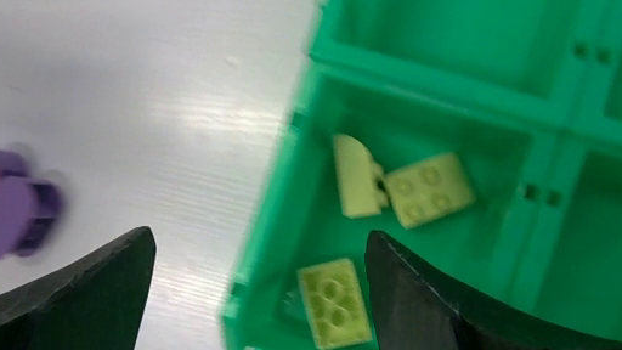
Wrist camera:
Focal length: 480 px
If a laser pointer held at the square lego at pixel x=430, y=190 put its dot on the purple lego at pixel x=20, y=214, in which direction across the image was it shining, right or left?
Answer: left
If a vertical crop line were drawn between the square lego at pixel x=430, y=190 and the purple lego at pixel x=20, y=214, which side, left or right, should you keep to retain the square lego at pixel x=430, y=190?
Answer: right
